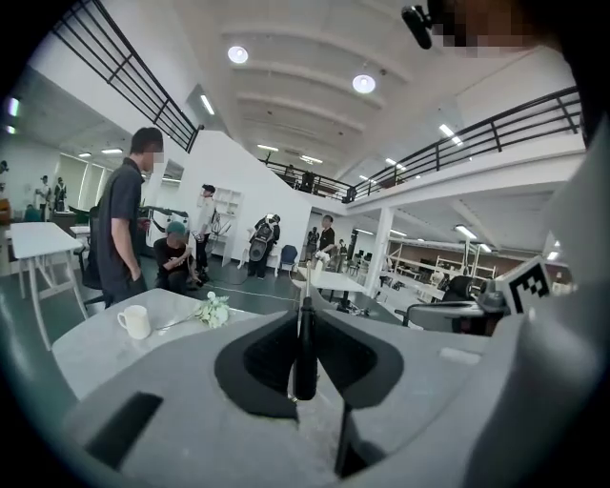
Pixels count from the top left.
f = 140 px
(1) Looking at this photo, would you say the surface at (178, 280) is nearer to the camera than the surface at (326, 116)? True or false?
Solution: true
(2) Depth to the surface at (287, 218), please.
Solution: approximately 3.94 metres
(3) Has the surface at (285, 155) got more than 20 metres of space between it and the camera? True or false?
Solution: false
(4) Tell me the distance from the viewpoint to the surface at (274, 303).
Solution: approximately 2.27 metres
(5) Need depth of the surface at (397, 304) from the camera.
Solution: approximately 3.11 metres
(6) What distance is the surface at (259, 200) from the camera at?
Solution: approximately 3.68 metres
